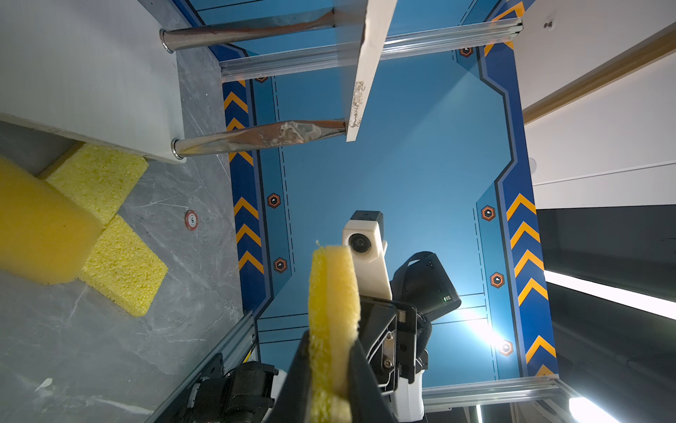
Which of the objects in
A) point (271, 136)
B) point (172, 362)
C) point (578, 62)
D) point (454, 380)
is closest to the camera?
point (271, 136)

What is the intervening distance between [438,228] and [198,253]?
0.674 metres

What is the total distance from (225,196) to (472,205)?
750mm

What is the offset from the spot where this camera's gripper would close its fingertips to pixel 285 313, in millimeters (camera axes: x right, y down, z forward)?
(-140, 268, 667)

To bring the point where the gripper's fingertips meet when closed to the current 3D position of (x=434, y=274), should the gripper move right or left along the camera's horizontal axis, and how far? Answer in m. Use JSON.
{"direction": "right", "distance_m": 0.126}

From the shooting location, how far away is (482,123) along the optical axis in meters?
0.757

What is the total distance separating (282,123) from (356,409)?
1.165 feet

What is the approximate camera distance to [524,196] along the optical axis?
74.5 centimetres

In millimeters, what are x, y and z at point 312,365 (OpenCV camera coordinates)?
(-5, 46, 74)

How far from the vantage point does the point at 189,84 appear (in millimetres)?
545

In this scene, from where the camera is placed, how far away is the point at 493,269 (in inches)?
29.15

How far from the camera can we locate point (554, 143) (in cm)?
178.2

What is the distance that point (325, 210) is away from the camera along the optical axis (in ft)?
2.521

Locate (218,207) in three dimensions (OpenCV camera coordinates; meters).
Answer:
(-0.288, 0.000, 0.615)

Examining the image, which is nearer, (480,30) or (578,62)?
(480,30)

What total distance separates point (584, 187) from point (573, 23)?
3.327 feet

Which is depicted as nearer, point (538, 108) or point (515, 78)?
point (515, 78)

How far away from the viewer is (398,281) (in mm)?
298

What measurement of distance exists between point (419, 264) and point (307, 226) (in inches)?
19.80

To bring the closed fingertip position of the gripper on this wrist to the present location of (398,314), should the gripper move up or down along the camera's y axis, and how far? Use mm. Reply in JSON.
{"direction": "down", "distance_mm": 44}

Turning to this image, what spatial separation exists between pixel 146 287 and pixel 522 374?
3.319 feet

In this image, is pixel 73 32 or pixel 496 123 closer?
pixel 73 32

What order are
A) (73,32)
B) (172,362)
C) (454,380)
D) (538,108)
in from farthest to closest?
(538,108) > (454,380) > (172,362) > (73,32)

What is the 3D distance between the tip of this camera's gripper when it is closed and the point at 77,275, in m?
0.315

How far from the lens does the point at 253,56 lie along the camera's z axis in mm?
756

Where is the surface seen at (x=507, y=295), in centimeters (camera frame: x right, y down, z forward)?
(55.4, 25.5, 73.6)

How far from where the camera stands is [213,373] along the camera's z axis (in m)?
0.500
